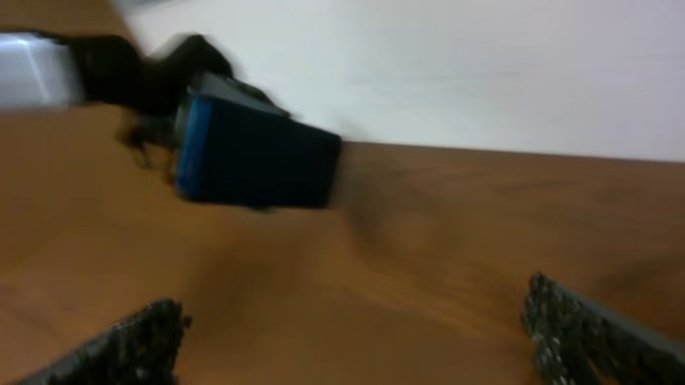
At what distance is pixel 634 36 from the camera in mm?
426

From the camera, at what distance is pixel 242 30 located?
0.741 meters

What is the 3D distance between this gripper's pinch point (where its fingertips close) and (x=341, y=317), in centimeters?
37.7

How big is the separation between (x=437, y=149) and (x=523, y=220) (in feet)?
0.764

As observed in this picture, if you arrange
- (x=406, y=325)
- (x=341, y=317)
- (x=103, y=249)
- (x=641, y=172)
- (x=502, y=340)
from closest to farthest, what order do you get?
(x=502, y=340), (x=406, y=325), (x=341, y=317), (x=641, y=172), (x=103, y=249)

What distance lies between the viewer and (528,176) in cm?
55.2

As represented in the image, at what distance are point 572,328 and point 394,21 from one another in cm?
57.8

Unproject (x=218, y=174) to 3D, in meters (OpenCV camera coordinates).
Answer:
(-0.086, -0.012, 0.248)

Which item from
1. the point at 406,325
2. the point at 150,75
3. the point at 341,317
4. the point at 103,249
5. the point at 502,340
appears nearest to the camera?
the point at 150,75

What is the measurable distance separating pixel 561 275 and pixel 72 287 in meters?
0.808

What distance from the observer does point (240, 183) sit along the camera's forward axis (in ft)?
0.867

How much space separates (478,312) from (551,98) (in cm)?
34.2

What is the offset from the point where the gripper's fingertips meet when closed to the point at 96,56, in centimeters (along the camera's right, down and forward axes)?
(-20.5, -14.9, 19.6)

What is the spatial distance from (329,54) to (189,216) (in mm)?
435

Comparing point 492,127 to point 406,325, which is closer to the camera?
point 406,325

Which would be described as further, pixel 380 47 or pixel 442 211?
pixel 380 47

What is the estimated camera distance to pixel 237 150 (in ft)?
0.831

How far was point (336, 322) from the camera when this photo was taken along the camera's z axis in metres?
0.445

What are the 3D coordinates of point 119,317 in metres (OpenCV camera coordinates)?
(-0.355, 0.204, 0.556)

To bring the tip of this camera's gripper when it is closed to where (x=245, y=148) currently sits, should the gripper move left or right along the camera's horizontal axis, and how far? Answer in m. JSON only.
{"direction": "left", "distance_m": 0.069}

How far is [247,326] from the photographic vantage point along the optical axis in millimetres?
477

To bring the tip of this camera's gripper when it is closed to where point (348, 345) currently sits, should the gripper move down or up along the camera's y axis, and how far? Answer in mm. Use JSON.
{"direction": "down", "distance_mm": 152}

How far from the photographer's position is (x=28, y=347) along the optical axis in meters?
0.560

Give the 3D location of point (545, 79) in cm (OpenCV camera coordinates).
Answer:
(30.3, -16.4, 50.6)

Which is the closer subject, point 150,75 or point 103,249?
point 150,75

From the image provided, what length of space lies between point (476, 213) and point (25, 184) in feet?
3.063

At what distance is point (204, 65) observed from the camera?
1.219 feet
